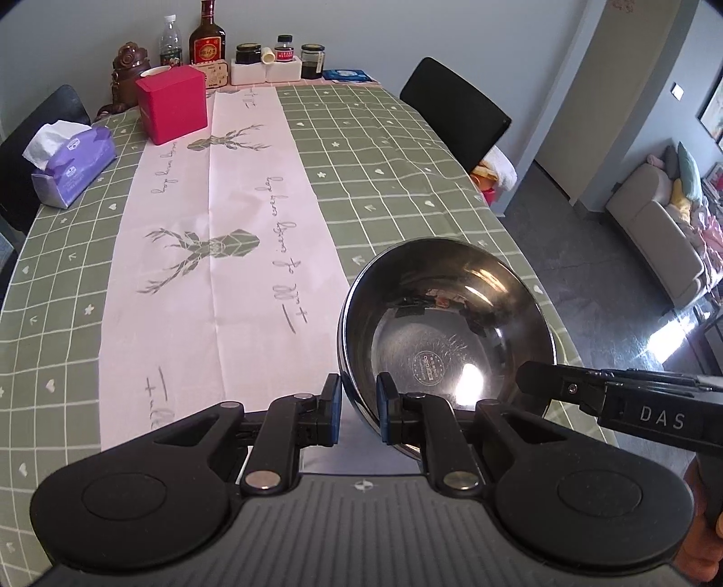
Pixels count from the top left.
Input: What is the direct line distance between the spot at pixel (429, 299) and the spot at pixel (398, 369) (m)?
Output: roughly 0.051 meters
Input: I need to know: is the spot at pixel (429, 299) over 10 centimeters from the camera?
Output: yep
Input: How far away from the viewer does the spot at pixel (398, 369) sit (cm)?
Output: roughly 19.9 centimeters
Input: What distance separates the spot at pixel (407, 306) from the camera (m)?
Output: roughly 0.215 meters
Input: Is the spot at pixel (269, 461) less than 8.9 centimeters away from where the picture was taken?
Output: yep
